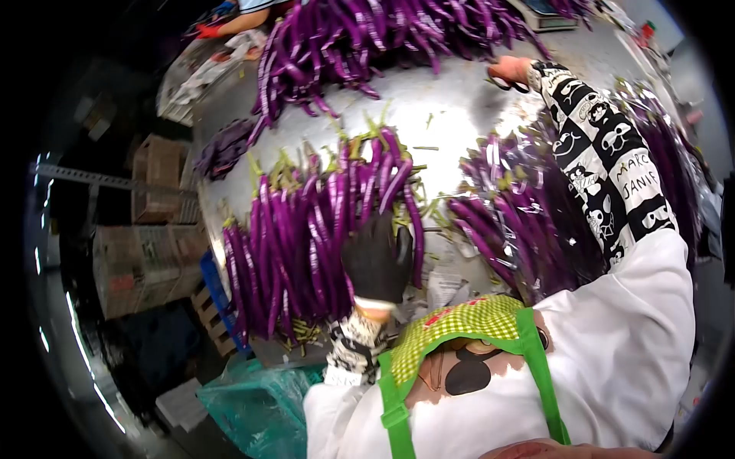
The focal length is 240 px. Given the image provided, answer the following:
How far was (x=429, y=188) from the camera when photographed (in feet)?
1.625

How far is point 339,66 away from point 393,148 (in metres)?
0.228

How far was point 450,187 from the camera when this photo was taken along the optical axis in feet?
1.601

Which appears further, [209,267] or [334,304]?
[209,267]

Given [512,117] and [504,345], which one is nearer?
[504,345]

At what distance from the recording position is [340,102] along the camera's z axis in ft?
1.735

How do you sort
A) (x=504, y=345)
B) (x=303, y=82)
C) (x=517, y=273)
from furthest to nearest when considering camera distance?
(x=303, y=82) → (x=517, y=273) → (x=504, y=345)

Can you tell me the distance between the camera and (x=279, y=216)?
0.487 meters

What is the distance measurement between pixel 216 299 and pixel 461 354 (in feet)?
4.406

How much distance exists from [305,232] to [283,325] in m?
0.280

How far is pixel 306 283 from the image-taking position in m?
0.464

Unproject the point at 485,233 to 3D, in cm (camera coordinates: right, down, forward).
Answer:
(20.4, 0.3, 42.5)

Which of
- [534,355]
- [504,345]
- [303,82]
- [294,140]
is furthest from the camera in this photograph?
[294,140]

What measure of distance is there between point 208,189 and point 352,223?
0.546m

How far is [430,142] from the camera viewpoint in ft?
1.616

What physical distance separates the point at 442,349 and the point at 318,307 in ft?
1.002

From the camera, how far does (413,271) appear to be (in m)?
0.485

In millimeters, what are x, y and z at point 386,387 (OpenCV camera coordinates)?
(7, 182, 233)

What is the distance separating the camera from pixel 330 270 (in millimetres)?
459

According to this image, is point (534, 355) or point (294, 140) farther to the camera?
point (294, 140)

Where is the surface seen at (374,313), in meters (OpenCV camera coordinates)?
(-0.008, 0.116, 0.326)

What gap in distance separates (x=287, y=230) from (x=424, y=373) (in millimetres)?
397

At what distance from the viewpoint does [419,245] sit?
478mm
